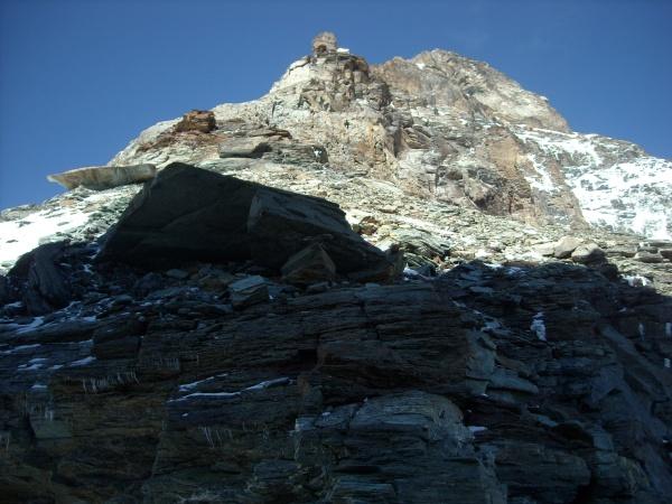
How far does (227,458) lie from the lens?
28.9 ft

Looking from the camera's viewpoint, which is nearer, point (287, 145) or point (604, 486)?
point (604, 486)

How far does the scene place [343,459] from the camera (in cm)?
782

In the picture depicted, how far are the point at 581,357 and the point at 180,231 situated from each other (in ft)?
28.6

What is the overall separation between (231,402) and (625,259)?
14.8 metres

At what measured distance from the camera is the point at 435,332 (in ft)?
32.1

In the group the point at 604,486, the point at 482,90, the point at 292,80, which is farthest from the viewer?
the point at 482,90

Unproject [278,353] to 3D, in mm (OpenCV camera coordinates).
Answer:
(-883, 1551, 9922)

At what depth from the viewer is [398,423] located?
8000mm

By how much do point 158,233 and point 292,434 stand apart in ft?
24.6

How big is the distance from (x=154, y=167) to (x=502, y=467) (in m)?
20.2

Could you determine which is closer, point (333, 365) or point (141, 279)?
point (333, 365)

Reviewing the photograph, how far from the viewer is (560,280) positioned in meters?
16.4

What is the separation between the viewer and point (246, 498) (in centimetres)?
800

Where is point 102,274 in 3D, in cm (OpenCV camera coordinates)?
(-529, 52, 1470)

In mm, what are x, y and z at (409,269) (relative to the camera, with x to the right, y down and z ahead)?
(1778, 421, 15719)

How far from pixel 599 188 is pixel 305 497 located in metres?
62.7

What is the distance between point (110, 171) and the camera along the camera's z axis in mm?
24594

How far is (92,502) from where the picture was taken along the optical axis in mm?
9938

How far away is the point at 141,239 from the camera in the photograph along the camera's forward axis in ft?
47.8

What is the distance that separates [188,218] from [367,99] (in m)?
24.1

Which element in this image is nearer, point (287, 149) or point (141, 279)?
point (141, 279)

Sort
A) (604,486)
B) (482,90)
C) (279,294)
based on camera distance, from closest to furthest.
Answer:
1. (604,486)
2. (279,294)
3. (482,90)
